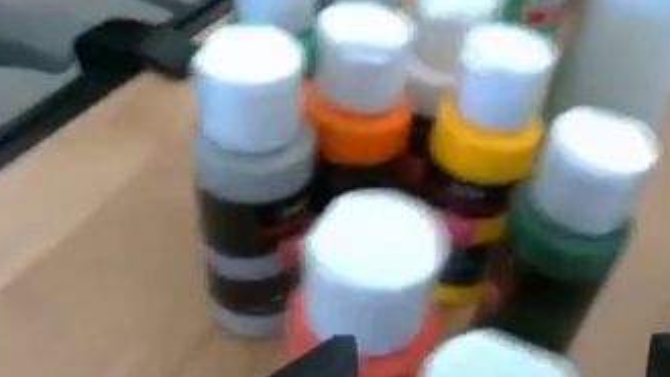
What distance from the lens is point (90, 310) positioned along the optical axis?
0.234 meters

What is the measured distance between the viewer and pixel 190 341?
8.92 inches

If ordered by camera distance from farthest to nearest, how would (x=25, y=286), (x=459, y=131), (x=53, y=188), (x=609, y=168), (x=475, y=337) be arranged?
1. (x=53, y=188)
2. (x=25, y=286)
3. (x=459, y=131)
4. (x=609, y=168)
5. (x=475, y=337)

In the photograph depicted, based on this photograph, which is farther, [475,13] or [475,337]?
[475,13]

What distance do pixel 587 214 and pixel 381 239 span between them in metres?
0.064

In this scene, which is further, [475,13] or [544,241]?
[475,13]

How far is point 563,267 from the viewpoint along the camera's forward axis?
6.63 inches

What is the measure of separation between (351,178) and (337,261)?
84 mm

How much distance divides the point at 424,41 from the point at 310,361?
14.3 centimetres

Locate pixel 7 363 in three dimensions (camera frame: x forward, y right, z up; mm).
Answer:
(217, -100, -54)

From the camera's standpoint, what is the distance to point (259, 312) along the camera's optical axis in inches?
8.55

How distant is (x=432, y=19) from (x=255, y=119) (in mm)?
70

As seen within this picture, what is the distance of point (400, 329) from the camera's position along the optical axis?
129 millimetres

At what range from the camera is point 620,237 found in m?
0.167

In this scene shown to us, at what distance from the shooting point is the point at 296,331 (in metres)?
0.139

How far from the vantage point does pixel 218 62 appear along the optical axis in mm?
171

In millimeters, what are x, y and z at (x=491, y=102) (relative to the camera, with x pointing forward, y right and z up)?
(190, 45, 25)

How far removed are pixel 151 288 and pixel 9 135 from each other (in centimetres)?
10.5

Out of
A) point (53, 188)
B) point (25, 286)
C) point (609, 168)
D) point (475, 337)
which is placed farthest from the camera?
point (53, 188)

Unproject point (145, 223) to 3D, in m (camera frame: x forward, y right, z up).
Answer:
(0.266, -0.071, -0.014)

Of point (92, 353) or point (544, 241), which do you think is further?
point (92, 353)

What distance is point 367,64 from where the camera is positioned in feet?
0.614

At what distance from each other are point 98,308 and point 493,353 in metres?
0.165
